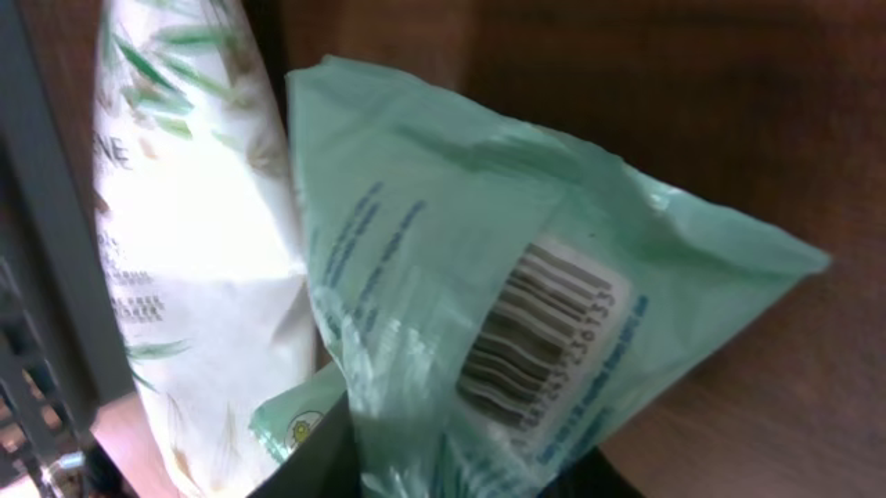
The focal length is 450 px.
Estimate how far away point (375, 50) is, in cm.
10.4
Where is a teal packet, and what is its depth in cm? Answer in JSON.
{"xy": [530, 281], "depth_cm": 6.3}
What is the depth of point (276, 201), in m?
0.124
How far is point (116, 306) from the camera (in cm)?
13.5
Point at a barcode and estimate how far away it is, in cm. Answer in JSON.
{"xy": [548, 317], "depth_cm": 6.3}
